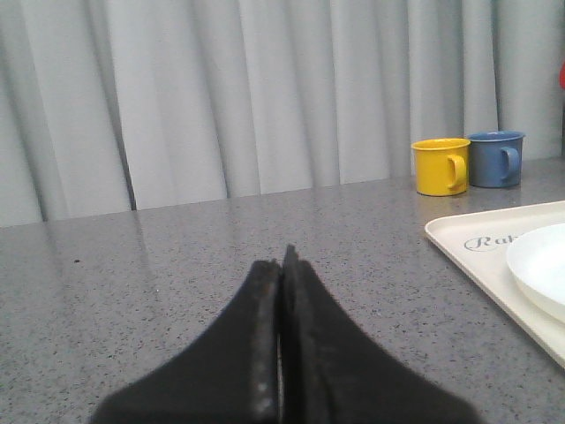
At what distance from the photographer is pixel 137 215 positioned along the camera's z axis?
0.706 meters

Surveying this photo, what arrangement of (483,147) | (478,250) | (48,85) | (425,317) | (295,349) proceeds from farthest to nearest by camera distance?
(48,85) > (483,147) > (478,250) > (425,317) > (295,349)

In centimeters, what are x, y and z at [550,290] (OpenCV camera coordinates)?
(19.4, 7.1, 31.6)

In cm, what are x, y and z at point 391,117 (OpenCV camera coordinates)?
(17.9, -12.3, 71.8)

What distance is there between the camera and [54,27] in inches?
25.45

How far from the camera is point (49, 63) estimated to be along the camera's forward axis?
658 mm

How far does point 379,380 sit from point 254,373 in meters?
0.019

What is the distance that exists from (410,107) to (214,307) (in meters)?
0.491

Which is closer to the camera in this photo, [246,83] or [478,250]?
[478,250]

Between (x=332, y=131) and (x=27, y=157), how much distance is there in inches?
19.69

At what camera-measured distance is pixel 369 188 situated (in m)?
0.678

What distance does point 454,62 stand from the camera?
698 millimetres

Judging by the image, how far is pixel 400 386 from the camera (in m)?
0.063

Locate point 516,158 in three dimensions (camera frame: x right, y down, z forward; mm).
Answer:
(302, -44, 564)

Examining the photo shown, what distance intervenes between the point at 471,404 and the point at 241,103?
22.09 inches

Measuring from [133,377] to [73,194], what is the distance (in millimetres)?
505

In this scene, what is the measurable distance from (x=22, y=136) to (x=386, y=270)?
2.033ft

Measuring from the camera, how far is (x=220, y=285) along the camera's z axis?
408 mm

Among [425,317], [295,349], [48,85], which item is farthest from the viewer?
[48,85]

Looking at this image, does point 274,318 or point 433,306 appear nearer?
point 274,318

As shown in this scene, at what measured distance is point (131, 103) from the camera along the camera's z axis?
0.677m

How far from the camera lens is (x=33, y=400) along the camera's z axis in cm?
28.0

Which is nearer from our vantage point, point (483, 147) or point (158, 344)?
point (158, 344)
